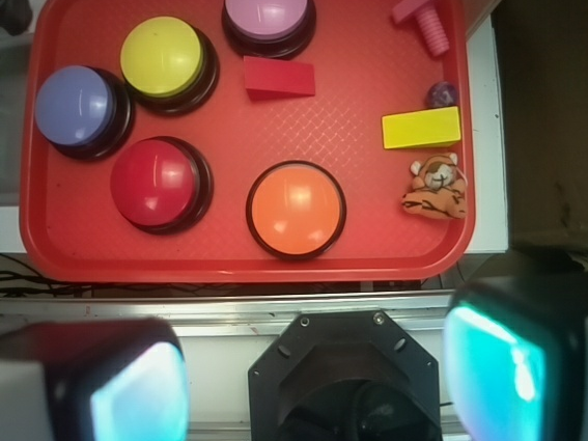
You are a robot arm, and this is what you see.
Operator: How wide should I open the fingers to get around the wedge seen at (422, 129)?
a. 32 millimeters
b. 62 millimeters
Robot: a.
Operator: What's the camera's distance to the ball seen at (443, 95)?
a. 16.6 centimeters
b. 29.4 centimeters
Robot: b.
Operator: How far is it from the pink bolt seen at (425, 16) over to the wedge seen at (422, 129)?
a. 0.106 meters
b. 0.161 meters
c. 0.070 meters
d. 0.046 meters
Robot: a.
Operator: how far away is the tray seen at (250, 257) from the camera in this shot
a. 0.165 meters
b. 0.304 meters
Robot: b.
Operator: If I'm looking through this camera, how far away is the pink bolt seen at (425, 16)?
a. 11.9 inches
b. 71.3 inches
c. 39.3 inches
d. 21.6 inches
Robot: a.
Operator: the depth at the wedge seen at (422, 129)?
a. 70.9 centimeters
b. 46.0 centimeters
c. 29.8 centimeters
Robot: c.
